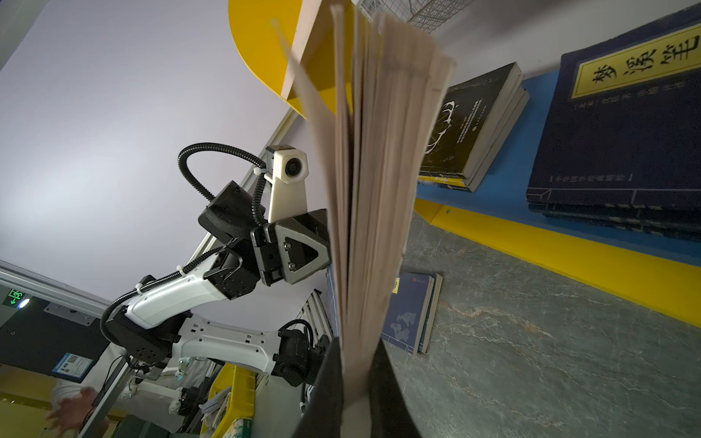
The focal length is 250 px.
closest to cam between the spot at <623, 315> and the spot at <72, 169>? Tell me briefly.
The spot at <623, 315> is the nearer one.
Which one is farther, camera-wise: the spot at <561, 274> or the spot at <73, 56>? Tell me briefly.
The spot at <73, 56> is farther.
So which is further, the spot at <510, 211> or the spot at <621, 222>? Tell me briefly.
I think the spot at <510, 211>.
Can you tell how far the spot at <250, 333> is from the camera? Tell me briefly.
It's about 51.7 cm away.
